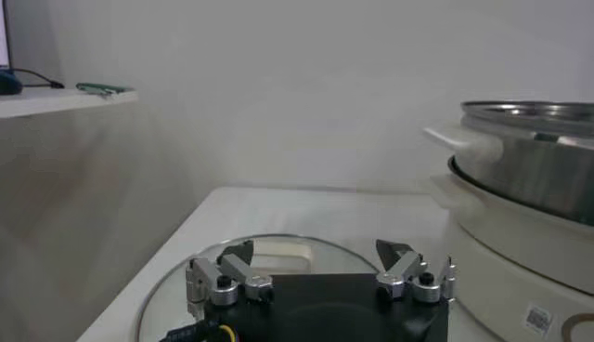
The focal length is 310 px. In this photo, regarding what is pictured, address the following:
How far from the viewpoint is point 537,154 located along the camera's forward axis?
0.777 ft

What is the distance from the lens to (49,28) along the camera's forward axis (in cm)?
62.1

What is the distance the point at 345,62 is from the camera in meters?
0.606

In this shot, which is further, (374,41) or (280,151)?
(280,151)

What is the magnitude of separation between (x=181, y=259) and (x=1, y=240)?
702mm

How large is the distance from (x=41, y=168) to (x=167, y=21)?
46.6 centimetres

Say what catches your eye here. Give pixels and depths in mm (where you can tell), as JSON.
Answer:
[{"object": "glass lid", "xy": [278, 249]}, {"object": "steamer", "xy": [529, 140], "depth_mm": 241}]

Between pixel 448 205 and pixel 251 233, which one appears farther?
pixel 251 233

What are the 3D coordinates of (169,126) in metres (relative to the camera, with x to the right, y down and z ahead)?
(-0.287, -0.103, 0.668)

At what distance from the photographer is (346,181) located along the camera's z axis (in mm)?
680

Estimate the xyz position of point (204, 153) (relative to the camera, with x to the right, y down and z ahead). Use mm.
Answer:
(-213, -45, 682)

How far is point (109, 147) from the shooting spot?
0.690 m

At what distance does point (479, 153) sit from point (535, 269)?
0.346 feet

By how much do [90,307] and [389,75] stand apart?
0.971 meters

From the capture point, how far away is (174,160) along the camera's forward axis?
0.690 m

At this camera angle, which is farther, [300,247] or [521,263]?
[300,247]

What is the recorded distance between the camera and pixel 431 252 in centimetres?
45.7

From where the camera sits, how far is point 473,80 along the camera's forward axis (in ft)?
1.963
